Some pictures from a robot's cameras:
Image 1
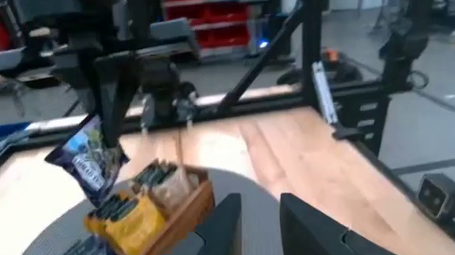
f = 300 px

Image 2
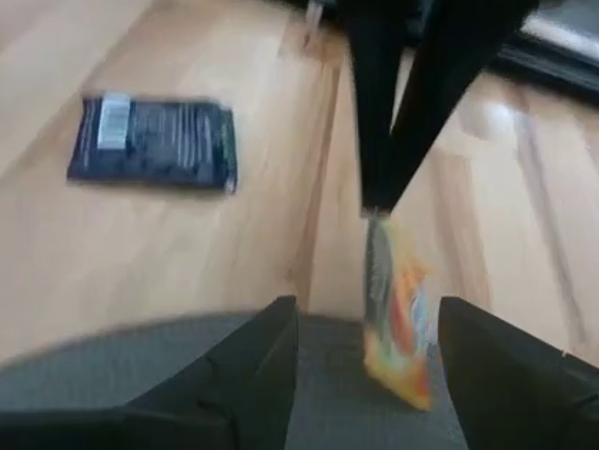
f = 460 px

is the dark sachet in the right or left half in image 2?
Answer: Left.
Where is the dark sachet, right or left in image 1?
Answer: Left.
